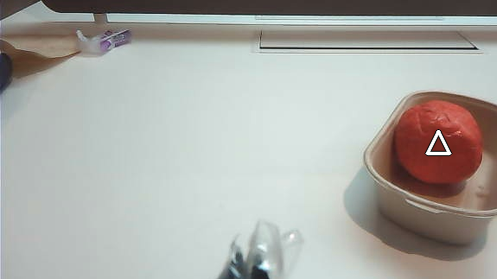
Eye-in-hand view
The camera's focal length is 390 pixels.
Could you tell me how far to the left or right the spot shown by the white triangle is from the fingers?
That's 135 mm to the right.
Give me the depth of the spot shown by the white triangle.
324 mm or so.
